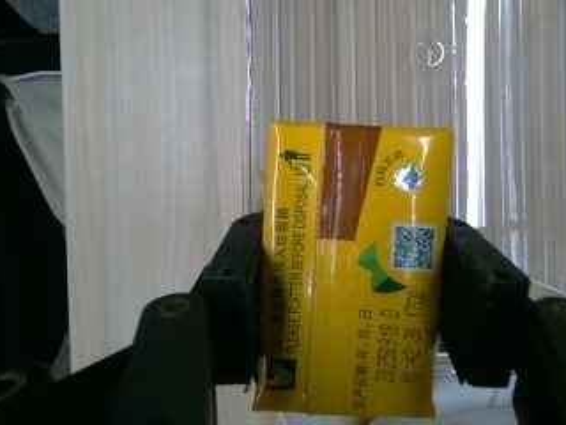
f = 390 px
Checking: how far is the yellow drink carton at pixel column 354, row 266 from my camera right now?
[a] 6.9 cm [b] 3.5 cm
[a]
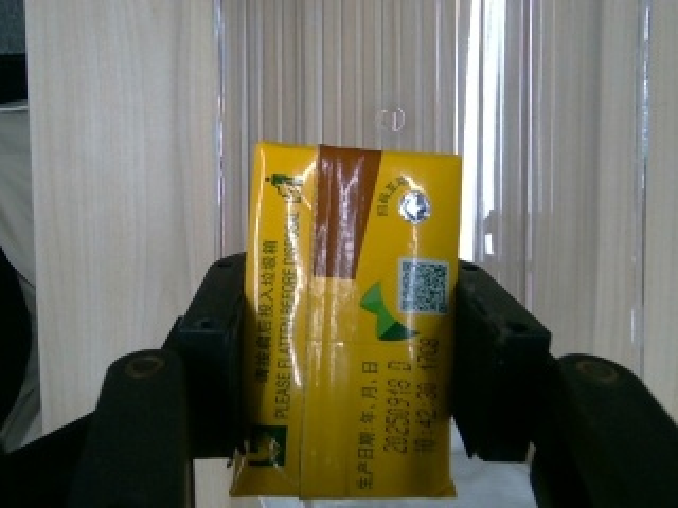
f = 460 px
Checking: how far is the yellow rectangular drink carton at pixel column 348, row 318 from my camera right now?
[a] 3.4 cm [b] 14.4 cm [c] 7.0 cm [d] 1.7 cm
[c]
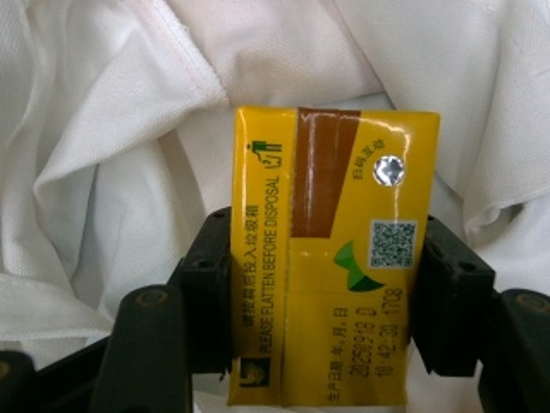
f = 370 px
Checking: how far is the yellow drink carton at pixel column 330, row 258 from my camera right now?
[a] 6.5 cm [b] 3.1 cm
[a]
